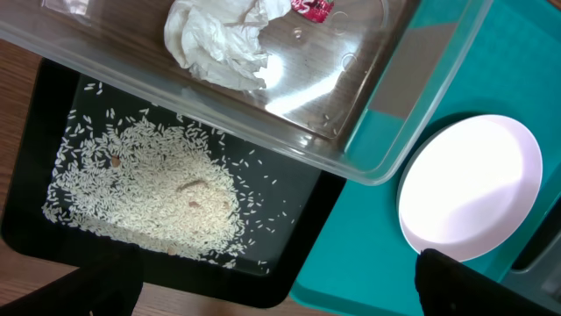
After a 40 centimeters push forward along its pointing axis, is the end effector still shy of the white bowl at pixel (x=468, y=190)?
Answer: nope
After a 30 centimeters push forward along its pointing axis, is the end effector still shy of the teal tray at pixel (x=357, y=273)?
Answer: nope
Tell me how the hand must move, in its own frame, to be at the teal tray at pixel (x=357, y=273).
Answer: In the end effector's own frame, reaching the teal tray at pixel (x=357, y=273) takes a move of 97 millimeters right, 220 millimeters down and 192 millimeters forward.
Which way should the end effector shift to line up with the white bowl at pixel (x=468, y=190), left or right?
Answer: I'm going with right.
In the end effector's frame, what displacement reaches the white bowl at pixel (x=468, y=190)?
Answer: It's 233 millimeters right, 117 millimeters down and 229 millimeters forward.
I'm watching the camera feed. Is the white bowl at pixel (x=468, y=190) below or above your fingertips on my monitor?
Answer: The white bowl at pixel (x=468, y=190) appears above the fingertips in the image.
